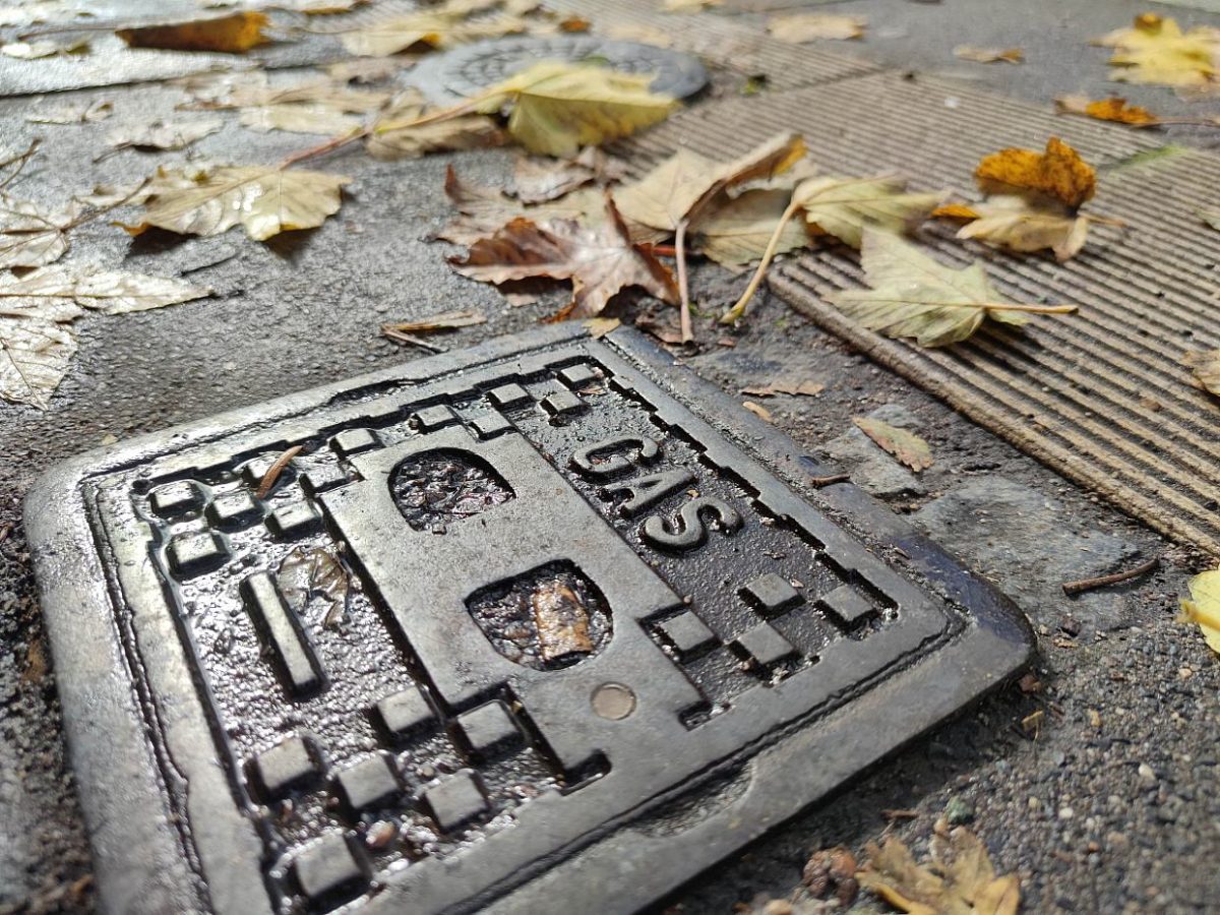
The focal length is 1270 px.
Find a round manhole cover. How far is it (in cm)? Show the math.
Pixel: (562, 48)
Opposite edges: (407, 77), (699, 62)
Size in pixels = √((699 - 407)² + (77 - 62)²) = 292 px
Actual size ≈ 19.9 cm
Depth = focal length · actual size / size in pixels = 1270 · 19.9 / 292 = 86.6 cm
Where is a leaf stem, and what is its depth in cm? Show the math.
Pixel: (761, 267)
Opposite edges: (730, 323), (795, 200)
Size in pixels = √((795 - 730)² + (323 - 200)²) = 139 px
Actual size ≈ 6.5 cm
Depth = focal length · actual size / size in pixels = 1270 · 6.5 / 139 = 59.4 cm
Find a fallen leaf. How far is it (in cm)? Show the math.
Pixel: (925, 294)
Opposite edges: (828, 297), (1074, 309)
Size in pixels = √((1074 - 828)² + (309 - 297)²) = 246 px
Actual size ≈ 11.1 cm
Depth = focal length · actual size / size in pixels = 1270 · 11.1 / 246 = 57.3 cm
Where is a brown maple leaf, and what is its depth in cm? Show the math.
Pixel: (568, 258)
Opposite edges: (449, 258), (669, 270)
Size in pixels = √((669 - 449)² + (270 - 258)²) = 220 px
Actual size ≈ 10.6 cm
Depth = focal length · actual size / size in pixels = 1270 · 10.6 / 220 = 61.2 cm
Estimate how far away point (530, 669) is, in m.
0.415
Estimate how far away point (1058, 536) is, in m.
0.478
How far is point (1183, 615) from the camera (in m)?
0.449
